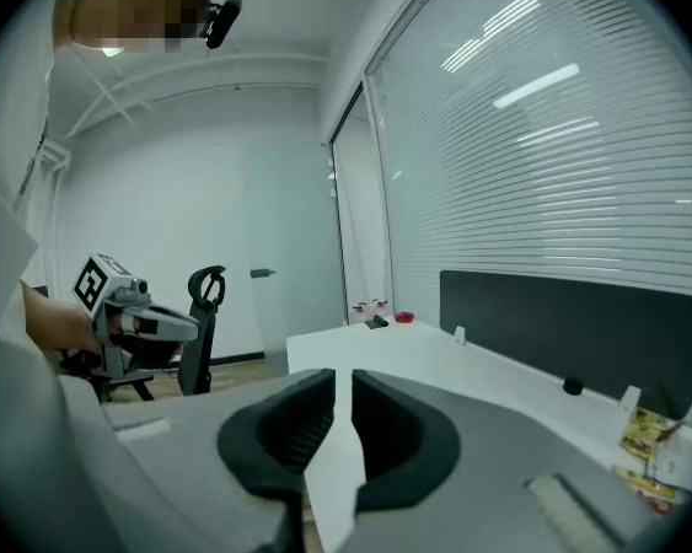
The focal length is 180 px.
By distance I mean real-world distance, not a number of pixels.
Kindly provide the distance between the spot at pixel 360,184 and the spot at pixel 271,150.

1.15 meters

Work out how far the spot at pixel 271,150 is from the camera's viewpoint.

1.63 meters

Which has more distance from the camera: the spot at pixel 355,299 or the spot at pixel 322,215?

The spot at pixel 355,299

